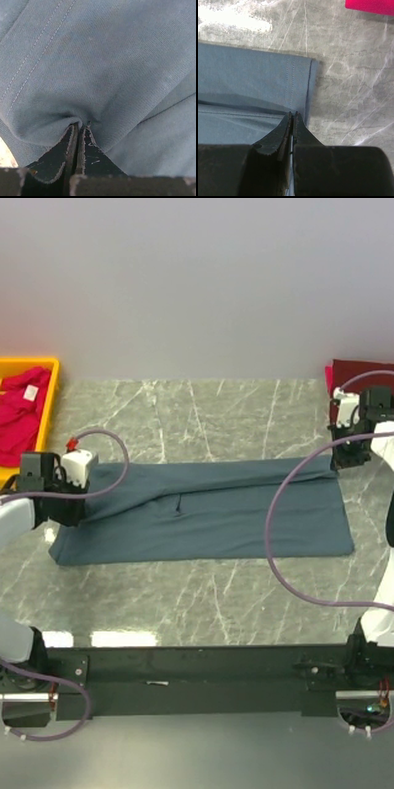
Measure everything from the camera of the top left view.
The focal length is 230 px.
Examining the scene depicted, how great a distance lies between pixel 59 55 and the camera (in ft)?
0.405

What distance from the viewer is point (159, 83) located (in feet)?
0.444

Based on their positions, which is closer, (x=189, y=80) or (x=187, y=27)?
(x=187, y=27)

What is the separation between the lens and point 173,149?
16.0 centimetres

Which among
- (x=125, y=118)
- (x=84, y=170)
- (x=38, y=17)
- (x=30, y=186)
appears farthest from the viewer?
(x=125, y=118)

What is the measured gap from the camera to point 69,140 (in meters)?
0.112

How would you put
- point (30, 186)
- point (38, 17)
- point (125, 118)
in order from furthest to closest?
point (125, 118) > point (38, 17) > point (30, 186)

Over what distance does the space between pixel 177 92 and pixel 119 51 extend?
0.168ft

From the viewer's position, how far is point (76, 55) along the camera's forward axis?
126 millimetres

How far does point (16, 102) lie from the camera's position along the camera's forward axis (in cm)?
12.4

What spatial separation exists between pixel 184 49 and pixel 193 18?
17mm

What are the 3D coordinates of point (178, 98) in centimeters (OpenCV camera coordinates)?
(5.3, 0.0, 15.6)

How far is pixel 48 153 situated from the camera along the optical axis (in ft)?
0.311

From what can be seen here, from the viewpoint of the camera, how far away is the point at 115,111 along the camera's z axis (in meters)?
0.143

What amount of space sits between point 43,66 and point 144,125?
0.258ft

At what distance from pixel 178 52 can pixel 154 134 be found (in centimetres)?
5.7

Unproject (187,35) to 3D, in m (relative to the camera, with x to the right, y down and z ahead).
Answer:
(0.051, -0.035, 0.131)

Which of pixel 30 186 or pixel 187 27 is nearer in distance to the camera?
pixel 30 186

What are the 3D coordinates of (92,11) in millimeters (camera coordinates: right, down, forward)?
(-3, -45, 120)

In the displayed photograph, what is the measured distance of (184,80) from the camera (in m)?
0.151

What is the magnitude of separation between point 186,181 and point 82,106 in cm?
10.8

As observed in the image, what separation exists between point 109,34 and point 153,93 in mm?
42

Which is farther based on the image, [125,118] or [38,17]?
[125,118]
